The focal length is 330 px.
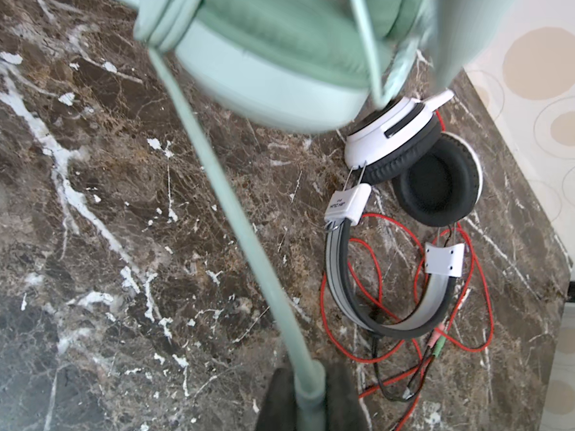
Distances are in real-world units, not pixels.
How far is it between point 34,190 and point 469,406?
0.49 metres

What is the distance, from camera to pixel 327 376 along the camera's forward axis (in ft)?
0.29

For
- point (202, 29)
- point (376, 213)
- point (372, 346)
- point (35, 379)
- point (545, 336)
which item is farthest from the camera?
point (545, 336)

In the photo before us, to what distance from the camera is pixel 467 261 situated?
0.45 meters

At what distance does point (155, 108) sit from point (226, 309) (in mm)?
166

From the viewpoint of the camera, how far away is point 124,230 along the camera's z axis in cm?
25.2

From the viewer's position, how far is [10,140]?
0.23 m

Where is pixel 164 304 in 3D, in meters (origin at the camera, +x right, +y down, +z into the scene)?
(-0.091, 0.062, 0.259)

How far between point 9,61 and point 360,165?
0.28 meters

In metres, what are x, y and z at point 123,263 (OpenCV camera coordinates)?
(-0.118, 0.032, 0.250)

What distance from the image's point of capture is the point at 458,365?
407 mm

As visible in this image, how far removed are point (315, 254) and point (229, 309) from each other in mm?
97

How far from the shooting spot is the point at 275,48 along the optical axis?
11.4 cm

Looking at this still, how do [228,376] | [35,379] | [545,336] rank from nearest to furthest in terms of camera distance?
[35,379] → [228,376] → [545,336]

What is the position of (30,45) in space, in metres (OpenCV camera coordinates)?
(-0.181, -0.113, 0.240)

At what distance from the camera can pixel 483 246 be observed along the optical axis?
0.47 m

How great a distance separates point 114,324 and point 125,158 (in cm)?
11.3

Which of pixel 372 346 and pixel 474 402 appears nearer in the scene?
pixel 372 346

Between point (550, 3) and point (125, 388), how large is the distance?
2.086ft

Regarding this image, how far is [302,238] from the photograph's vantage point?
325mm

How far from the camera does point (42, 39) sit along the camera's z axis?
9.62 inches

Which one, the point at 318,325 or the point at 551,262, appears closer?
the point at 318,325
